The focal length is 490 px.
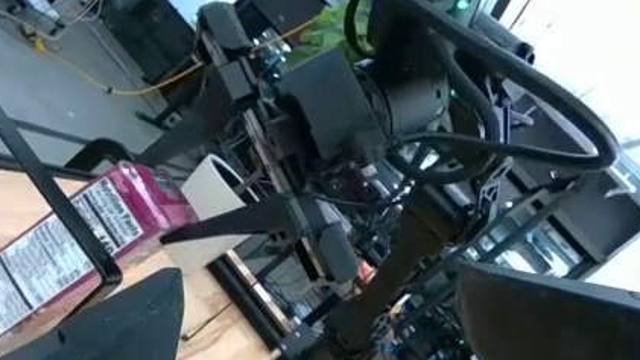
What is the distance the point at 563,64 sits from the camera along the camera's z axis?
12.538 ft

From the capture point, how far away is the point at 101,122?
287.1cm

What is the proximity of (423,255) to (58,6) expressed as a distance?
3.50 m

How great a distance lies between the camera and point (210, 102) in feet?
0.95

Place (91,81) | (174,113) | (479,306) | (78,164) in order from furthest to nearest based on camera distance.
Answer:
(174,113) → (91,81) → (78,164) → (479,306)

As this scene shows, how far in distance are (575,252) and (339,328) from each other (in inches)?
157.02

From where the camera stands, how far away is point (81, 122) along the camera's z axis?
2.62 metres

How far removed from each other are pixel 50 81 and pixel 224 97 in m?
2.82

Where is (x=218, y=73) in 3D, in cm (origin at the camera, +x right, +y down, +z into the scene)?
(-5.9, -6.1, 28.1)

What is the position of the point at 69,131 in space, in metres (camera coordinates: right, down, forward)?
(-1.274, -0.248, 2.394)

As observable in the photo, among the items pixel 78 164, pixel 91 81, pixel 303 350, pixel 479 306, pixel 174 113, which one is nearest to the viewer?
pixel 479 306

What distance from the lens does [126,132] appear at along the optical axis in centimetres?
314.6

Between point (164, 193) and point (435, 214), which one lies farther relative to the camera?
point (435, 214)

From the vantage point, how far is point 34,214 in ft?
1.32

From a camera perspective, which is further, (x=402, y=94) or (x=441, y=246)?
(x=441, y=246)

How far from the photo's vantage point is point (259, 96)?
0.968 feet

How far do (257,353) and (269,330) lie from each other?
71mm

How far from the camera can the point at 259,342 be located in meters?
0.74

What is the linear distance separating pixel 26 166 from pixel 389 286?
0.56 metres

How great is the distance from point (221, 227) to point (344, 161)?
8.2 centimetres

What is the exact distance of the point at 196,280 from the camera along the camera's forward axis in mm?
706

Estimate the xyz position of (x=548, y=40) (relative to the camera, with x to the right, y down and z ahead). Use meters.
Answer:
(1.625, -1.000, 3.741)
